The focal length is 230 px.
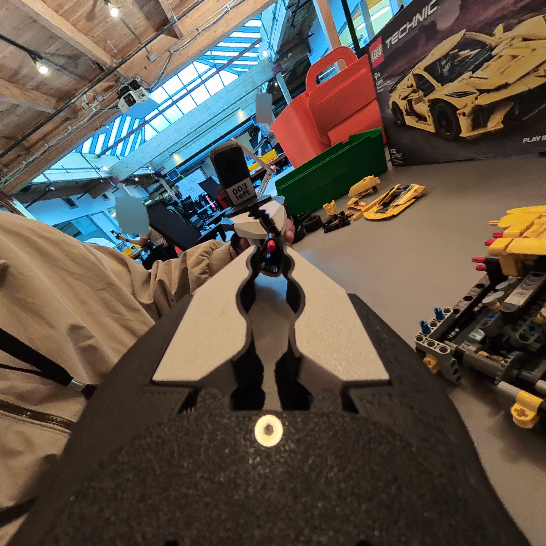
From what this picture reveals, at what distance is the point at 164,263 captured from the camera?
46.5cm

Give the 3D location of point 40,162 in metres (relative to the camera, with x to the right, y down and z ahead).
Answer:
(-4.326, -2.053, 4.268)

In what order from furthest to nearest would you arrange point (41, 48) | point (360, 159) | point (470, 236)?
point (41, 48), point (360, 159), point (470, 236)

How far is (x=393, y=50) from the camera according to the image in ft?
1.420

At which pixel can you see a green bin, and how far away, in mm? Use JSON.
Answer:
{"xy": [331, 174], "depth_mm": 582}

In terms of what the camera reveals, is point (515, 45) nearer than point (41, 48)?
Yes

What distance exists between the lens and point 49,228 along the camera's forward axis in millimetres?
354

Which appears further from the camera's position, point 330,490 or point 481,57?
point 481,57

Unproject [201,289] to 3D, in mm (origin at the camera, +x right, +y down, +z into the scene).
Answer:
(-30, 7, 97)

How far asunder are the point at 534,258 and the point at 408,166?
48.5 centimetres

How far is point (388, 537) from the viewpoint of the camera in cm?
3.7

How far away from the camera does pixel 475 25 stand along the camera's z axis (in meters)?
0.312

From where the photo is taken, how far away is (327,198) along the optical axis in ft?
2.024

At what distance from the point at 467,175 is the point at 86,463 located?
0.525m

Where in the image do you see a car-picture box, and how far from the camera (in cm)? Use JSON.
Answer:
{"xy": [461, 88], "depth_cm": 36.5}

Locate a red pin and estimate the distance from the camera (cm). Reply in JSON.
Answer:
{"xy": [270, 245], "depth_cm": 14.2}

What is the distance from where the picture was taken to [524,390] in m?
0.131

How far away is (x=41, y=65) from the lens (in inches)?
123.15

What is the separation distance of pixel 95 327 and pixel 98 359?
50mm

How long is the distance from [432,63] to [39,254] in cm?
68.0
